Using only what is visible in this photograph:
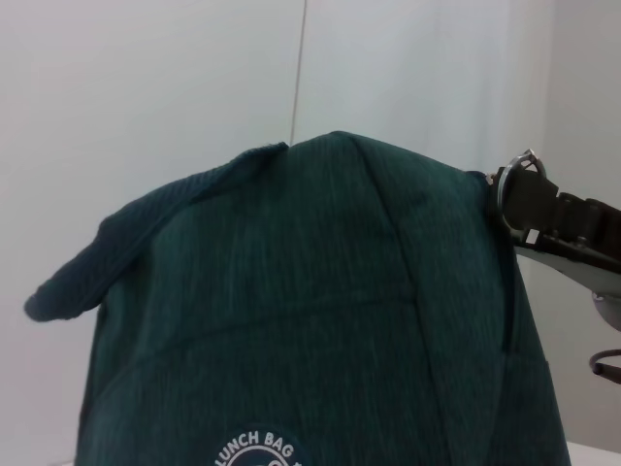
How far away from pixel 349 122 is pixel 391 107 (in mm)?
123

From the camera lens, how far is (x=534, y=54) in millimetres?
1451

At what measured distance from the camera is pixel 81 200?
18.89 inches

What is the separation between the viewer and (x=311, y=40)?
0.717 m

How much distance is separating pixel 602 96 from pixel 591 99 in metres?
0.025

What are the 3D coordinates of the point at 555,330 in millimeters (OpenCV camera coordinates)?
(636, 240, 1509)

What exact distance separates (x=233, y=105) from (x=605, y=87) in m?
1.227

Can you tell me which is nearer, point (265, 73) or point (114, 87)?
point (114, 87)

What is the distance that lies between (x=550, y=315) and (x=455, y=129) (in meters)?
0.682

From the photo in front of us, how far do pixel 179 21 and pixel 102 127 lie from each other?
134 mm

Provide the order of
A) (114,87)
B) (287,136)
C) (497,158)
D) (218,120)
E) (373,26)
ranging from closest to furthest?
(114,87) < (218,120) < (287,136) < (373,26) < (497,158)

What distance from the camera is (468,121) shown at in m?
1.139

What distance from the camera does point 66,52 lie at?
46.0cm

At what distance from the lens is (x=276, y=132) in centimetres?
67.4

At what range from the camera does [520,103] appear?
1398mm

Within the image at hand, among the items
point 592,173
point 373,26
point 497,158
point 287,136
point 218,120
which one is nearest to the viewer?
point 218,120

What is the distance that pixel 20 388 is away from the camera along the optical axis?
45.2 cm

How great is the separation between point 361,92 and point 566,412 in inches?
42.50

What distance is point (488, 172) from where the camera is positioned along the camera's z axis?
125.1cm

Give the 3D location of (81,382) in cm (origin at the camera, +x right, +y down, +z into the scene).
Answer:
(-18.4, 12.2, 49.4)

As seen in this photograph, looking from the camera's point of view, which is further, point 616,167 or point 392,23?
point 616,167

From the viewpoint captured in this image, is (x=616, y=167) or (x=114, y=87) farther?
(x=616, y=167)

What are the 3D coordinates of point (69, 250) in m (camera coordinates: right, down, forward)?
(-0.187, 0.012, 0.474)
